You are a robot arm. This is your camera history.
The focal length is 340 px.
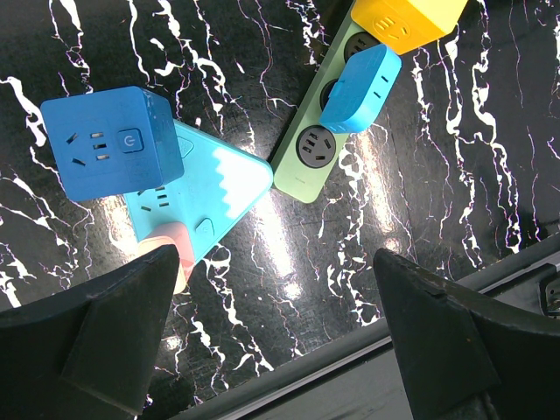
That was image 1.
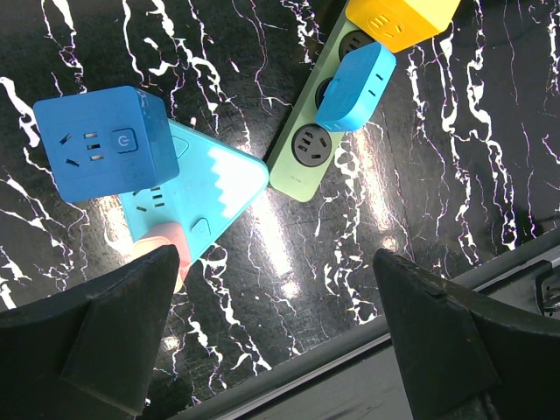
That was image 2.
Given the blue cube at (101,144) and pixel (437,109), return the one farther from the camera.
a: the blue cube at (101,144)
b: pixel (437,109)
b
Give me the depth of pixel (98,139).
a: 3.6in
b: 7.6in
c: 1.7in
b
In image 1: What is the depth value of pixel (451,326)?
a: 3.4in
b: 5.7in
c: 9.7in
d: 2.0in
a
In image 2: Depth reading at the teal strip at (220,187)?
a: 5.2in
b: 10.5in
b
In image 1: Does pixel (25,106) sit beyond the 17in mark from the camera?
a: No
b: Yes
a
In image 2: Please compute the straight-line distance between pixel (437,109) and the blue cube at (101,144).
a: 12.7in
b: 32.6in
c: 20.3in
a
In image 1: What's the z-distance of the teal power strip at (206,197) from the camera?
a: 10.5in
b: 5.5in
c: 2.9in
a
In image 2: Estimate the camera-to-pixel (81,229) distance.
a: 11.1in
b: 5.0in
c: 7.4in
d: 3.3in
a
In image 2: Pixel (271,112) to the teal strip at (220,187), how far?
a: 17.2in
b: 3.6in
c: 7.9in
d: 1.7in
b
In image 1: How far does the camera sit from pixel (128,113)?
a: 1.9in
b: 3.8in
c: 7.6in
c
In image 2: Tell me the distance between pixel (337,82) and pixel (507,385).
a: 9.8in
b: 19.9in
a
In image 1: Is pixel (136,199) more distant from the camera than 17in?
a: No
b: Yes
a
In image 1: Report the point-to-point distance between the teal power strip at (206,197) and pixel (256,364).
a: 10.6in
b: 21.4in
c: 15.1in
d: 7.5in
d
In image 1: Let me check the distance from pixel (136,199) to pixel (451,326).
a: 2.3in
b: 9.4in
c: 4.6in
b
